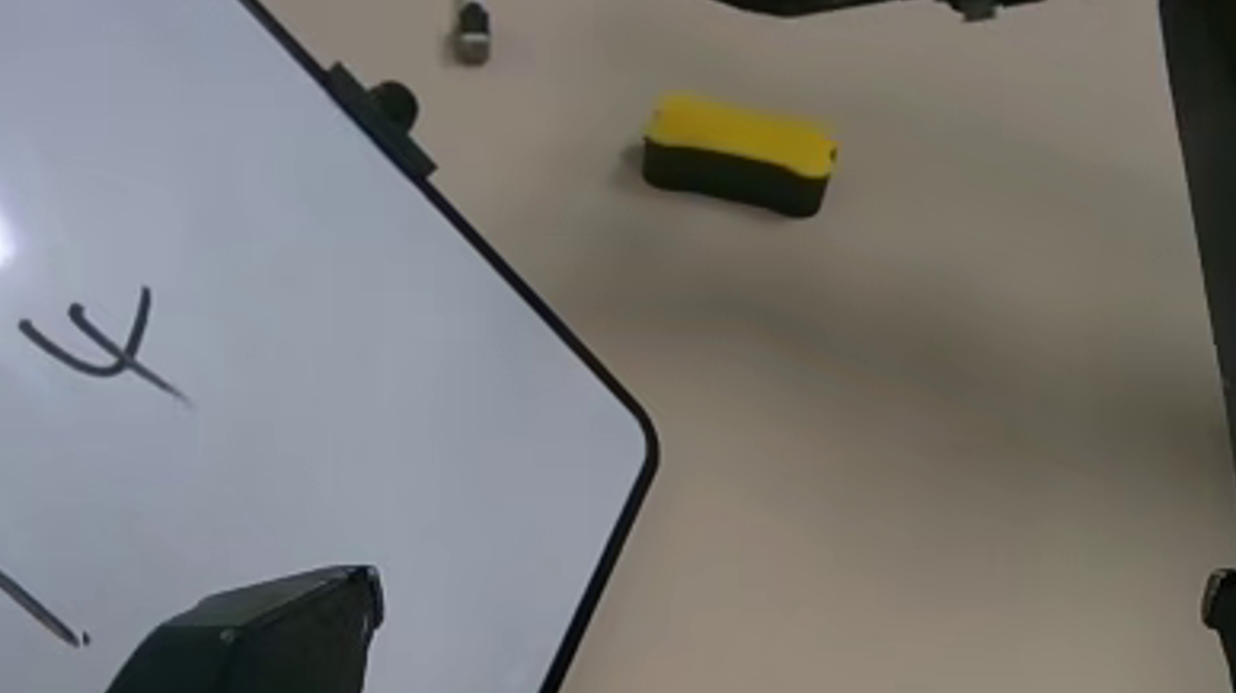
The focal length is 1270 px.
Query: Need to know how long the yellow eraser is before moving on. I need it in m.
Result: 0.07
Query: What depth does the camera see the yellow eraser at in m?
Result: 0.43
